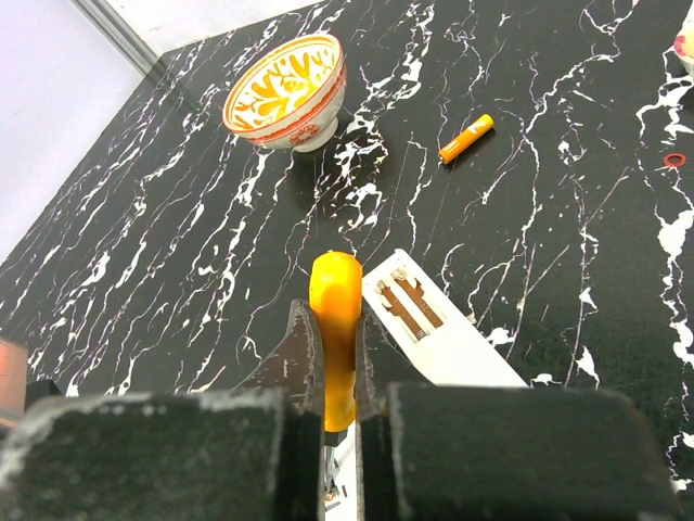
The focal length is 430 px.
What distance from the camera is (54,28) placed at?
2.044 ft

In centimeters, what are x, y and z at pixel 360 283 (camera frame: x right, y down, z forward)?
(0.3, 0.5, 12.4)

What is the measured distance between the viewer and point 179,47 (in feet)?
2.320

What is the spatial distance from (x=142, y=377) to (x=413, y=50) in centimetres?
36.5

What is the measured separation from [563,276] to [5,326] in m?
0.557

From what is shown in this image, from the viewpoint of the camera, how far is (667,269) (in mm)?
200

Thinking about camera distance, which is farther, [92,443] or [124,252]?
[124,252]

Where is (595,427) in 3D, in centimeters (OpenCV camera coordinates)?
(2.1, 1.4, 3.7)

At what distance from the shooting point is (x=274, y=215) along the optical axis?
0.355 meters

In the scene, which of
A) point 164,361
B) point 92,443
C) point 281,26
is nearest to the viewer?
point 92,443

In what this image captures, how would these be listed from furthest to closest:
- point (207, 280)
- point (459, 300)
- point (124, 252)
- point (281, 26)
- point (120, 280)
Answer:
1. point (281, 26)
2. point (124, 252)
3. point (120, 280)
4. point (207, 280)
5. point (459, 300)

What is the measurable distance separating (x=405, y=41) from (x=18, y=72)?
0.555 meters

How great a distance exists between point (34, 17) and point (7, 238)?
31.7 cm

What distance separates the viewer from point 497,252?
9.65 inches

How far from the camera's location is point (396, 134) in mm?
340

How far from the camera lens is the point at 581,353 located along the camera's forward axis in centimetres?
19.8

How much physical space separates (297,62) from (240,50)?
248 mm

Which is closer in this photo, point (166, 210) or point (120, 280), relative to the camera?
point (120, 280)

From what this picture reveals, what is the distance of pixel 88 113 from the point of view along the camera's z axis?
0.668 metres

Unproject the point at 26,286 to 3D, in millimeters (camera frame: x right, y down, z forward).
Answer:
(-385, 25, 498)

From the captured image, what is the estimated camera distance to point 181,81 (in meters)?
0.616

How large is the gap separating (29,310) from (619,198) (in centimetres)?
55.8

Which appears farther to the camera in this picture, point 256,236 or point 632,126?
point 256,236
